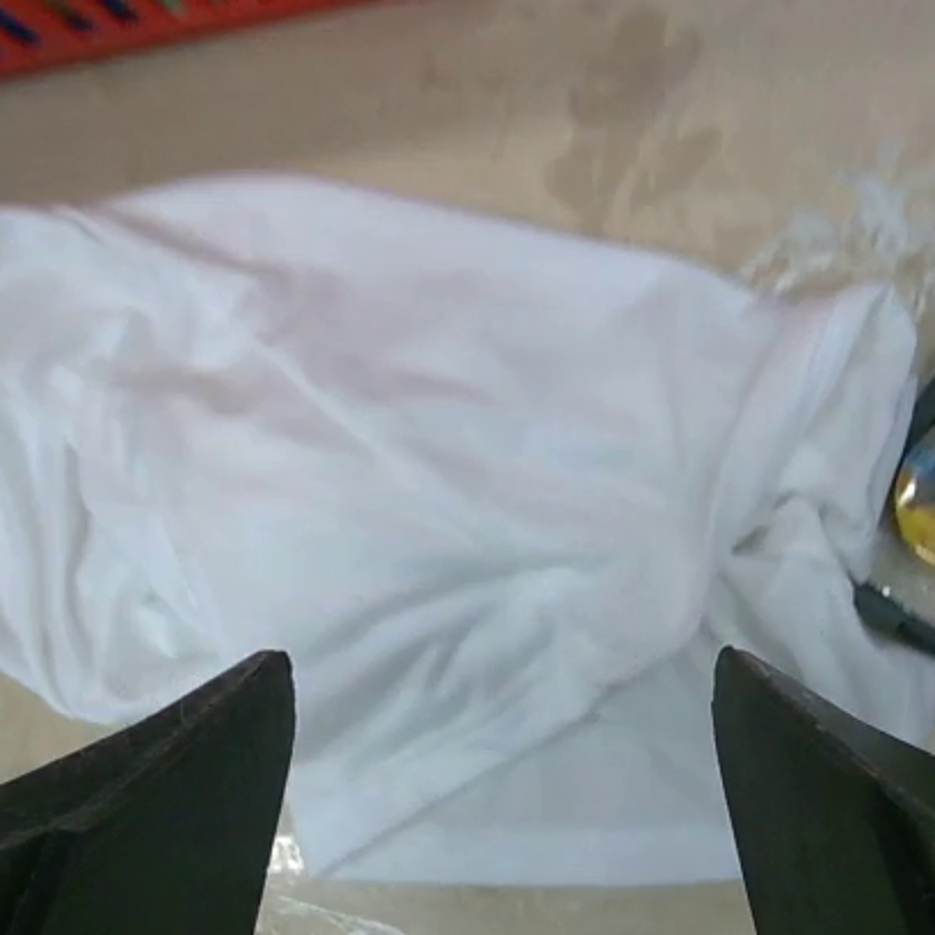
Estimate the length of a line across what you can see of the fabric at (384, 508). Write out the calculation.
Real span ~ 19.3 cm
Edges: (317, 869), (440, 208)
Span in the image = sqrt((440 - 317)**2 + (869 - 208)**2) = 672 px
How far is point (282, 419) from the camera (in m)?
0.24
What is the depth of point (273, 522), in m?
0.23
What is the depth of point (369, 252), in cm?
25.2
